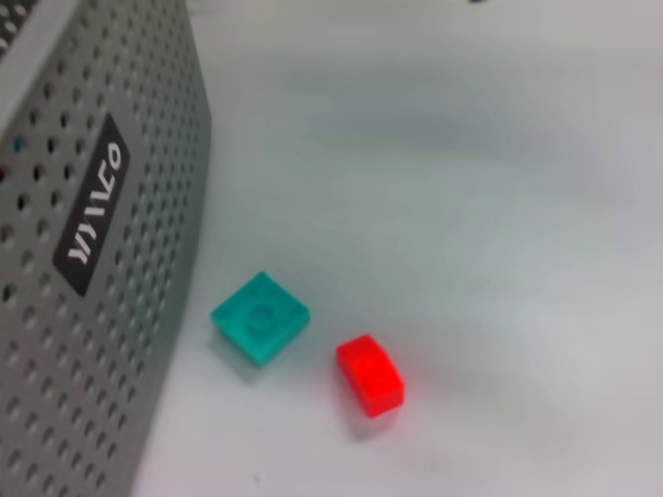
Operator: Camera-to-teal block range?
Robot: Around 0.276m.
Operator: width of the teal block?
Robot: Around 0.034m.
